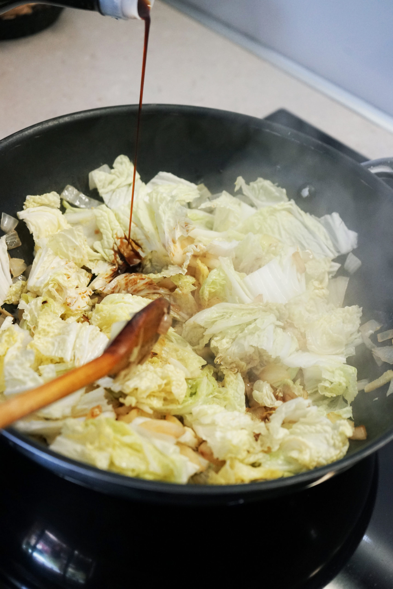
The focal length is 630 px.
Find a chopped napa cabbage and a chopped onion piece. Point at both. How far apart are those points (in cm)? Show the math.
Chopped napa cabbage: at (122, 450), depth ≈ 34.4 cm
Chopped onion piece: at (78, 198), depth ≈ 51.9 cm
Offset in the image plane ≈ 17.5 cm
Depth offset = 51.9 - 34.4 = 17.5 cm
Distance = √(offset in the image plane² + depth offset²) = √(17.5² + 17.5²) = 24.7 cm
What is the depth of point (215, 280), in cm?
47.2
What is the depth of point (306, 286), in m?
0.501
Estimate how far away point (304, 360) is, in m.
0.440
